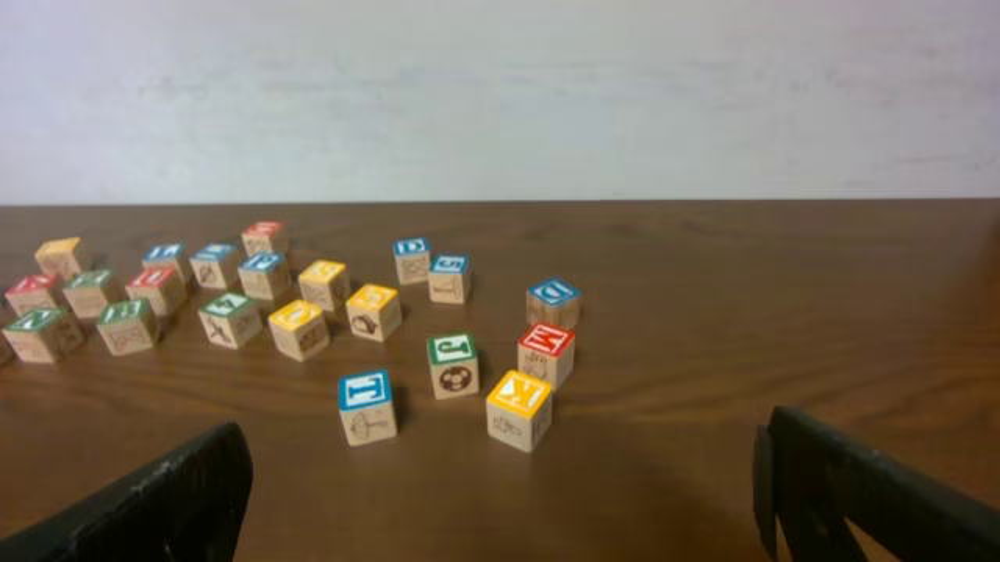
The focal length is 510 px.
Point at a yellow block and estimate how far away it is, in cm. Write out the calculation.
Position in the image: (519, 395)
Edge pixels: (497, 384), (543, 403)
Apparent size = √((543 - 497)² + (403 - 384)²) = 50 px
True size ≈ 3.0 cm
Distance = focal length · true size / apparent size = 510 · 3.0 / 50 = 30.6 cm
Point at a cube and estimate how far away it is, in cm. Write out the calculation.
Position in the image: (453, 358)
Edge pixels: (449, 336), (458, 395)
Apparent size = √((458 - 449)² + (395 - 336)²) = 60 px
True size ≈ 3.9 cm
Distance = focal length · true size / apparent size = 510 · 3.9 / 60 = 33.1 cm
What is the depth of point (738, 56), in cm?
51.6
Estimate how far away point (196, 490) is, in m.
0.076
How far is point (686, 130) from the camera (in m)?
0.559
